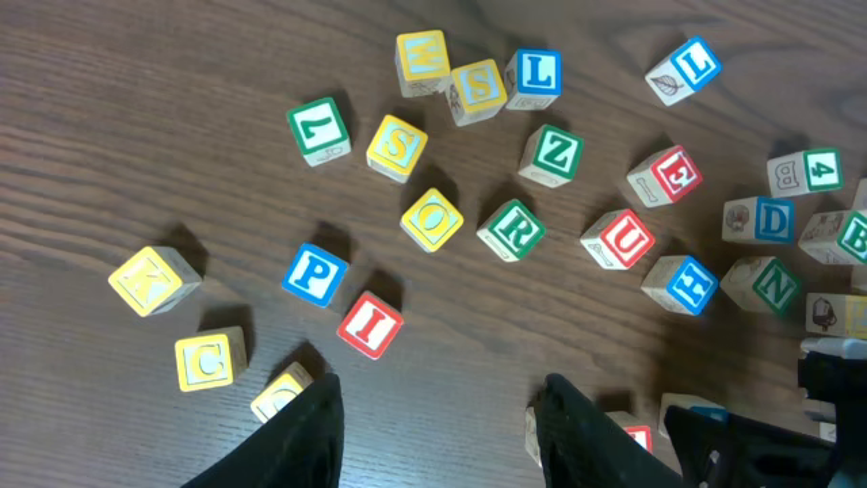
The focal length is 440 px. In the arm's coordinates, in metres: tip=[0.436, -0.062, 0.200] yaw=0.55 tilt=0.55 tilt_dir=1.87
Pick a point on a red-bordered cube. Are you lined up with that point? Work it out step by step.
Red-bordered cube: at (371, 324)
Where the gripper would land: (390, 320)
Error right in the picture ≈ -0.010 m
Error up in the picture ≈ -0.002 m
Picture right, in the arm's axes = (cos(yaw), sin(yaw)) = (cos(0.55), sin(0.55)) = (0.853, 0.523)
Picture up, in the arm's axes = (-sin(yaw), cos(yaw)) = (-0.523, 0.853)
Move = error right * picture right + error up * picture up = -0.010 * (0.853, 0.523) + (-0.002) * (-0.523, 0.853) = (-0.007, -0.007) m
Target = tip + move = (0.436, -0.062) + (-0.007, -0.007) = (0.429, -0.069) m
Distance to move = sqrt((-0.007)^2 + (-0.007)^2) = 0.010 m
Lined up (within 0.02 m)? 0.010 < 0.02, so yes
